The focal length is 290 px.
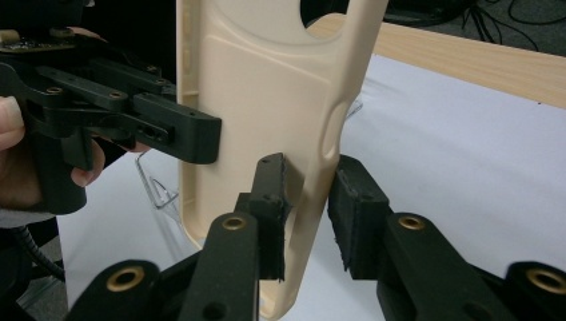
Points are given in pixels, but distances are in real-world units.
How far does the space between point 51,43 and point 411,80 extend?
0.347 m

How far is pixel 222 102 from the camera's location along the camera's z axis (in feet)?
0.410

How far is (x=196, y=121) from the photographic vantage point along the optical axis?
0.121 metres

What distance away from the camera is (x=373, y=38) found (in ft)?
0.250

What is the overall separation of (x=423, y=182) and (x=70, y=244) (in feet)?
1.454

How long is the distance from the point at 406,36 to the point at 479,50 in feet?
0.348

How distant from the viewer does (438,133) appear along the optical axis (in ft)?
0.972

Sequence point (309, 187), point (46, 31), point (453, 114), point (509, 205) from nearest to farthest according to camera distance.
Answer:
point (309, 187)
point (46, 31)
point (509, 205)
point (453, 114)

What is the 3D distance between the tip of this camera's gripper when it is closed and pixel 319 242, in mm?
174

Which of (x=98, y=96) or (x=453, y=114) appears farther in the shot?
(x=453, y=114)

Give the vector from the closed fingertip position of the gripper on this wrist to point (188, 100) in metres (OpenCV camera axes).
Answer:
(-0.052, -0.034, 0.020)

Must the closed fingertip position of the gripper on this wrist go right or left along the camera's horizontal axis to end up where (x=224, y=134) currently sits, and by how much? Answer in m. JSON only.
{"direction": "left", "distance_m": 0.034}

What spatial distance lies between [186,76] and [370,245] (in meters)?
0.103

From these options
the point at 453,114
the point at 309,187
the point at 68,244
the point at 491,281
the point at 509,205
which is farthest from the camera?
the point at 68,244

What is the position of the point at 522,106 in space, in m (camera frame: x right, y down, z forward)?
(0.235, -0.052, 0.282)

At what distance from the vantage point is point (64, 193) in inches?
7.12

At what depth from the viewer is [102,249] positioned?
0.361m

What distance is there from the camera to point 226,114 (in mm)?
125

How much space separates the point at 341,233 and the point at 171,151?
8.5 cm

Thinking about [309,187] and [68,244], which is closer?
[309,187]

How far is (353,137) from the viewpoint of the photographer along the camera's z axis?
0.332 m

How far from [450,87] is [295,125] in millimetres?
299

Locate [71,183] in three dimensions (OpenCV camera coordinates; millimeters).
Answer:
(-132, 15, 181)

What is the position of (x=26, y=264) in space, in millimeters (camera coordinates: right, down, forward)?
(-335, 136, 377)

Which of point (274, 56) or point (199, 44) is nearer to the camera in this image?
point (274, 56)

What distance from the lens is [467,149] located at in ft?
0.901

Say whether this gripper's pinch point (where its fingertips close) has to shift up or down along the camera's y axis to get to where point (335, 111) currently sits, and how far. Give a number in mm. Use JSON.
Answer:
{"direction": "up", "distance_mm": 21}
